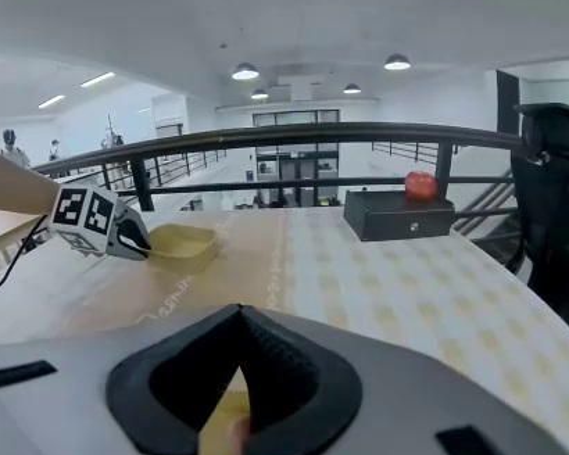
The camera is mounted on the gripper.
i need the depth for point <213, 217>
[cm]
62
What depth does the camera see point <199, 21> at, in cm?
248
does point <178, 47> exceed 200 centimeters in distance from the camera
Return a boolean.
true
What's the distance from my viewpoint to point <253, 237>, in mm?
498
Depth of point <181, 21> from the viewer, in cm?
231
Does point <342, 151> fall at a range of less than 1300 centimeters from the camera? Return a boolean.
true
